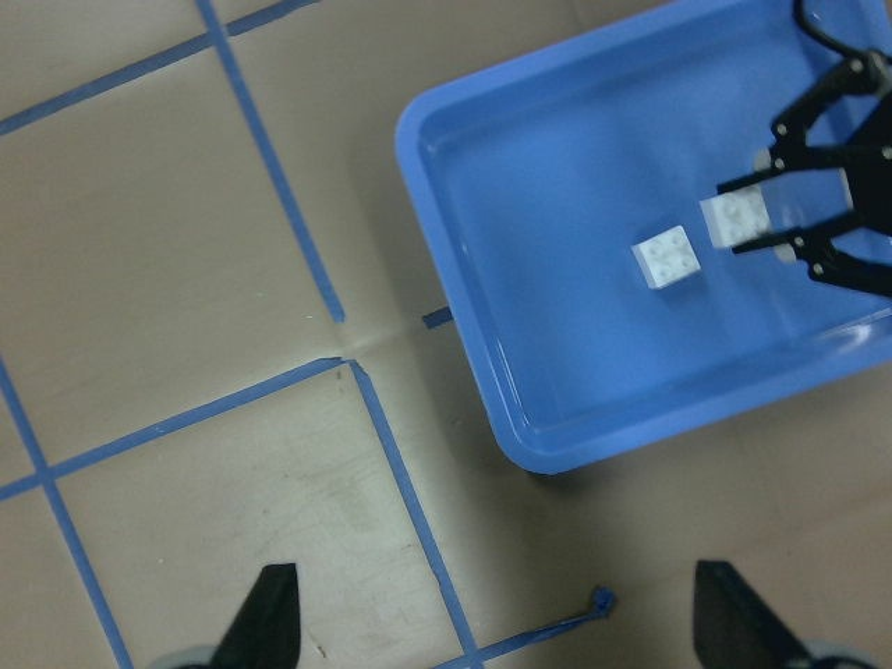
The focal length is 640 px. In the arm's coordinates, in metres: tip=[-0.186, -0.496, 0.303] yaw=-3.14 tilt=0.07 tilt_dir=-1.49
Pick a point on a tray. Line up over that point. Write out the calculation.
Tray: pixel (552, 159)
Where the gripper would land: (469, 399)
Offset right in the image ~ 0.061 m
Offset up in the image ~ 0.173 m
Image right, in the arm's axes = (cos(yaw), sin(yaw)) = (cos(-3.14), sin(-3.14)) = (-1.000, -0.002)
Image up, in the arm's axes = (-sin(yaw), cos(yaw)) = (0.002, -1.000)
Move = offset right * image right + offset up * image up = 0.061 * (-1.000, -0.002) + 0.173 * (0.002, -1.000) = (-0.061, -0.173) m
New position = tip + move = (-0.186, -0.496) + (-0.061, -0.173) = (-0.247, -0.669) m
Distance to move = sqrt((-0.061)**2 + (-0.173)**2) = 0.183 m
Lined up before the move (within 0.02 m)? 0.183 >= 0.02, so no
